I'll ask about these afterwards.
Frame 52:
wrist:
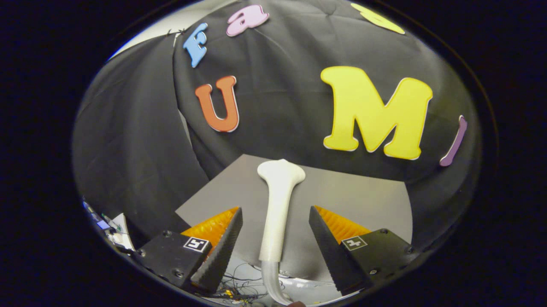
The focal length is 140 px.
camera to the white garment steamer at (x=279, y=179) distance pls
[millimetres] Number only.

261

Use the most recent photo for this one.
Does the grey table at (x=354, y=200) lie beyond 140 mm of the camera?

yes

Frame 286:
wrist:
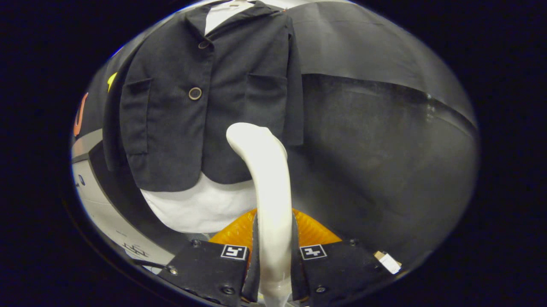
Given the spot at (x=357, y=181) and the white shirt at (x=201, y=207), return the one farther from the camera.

spot at (x=357, y=181)

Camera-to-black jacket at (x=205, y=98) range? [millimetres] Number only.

167

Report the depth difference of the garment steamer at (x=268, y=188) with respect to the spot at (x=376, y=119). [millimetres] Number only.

-160

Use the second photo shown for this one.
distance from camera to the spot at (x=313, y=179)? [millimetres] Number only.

496

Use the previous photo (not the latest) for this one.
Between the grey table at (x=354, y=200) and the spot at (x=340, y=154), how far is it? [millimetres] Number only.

252

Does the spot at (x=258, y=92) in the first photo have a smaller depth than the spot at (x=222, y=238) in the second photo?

no

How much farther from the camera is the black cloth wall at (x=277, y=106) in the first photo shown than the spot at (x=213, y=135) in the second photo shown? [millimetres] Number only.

229

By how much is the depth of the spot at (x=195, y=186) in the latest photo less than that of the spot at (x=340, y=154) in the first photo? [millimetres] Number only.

211

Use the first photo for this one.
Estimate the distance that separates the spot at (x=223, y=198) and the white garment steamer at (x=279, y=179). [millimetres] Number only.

127

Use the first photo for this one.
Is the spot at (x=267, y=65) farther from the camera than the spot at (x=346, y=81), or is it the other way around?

spot at (x=267, y=65)

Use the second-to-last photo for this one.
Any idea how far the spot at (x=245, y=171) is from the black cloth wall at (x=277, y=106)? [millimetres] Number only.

264

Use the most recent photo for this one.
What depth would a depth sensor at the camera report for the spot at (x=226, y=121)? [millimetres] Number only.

202

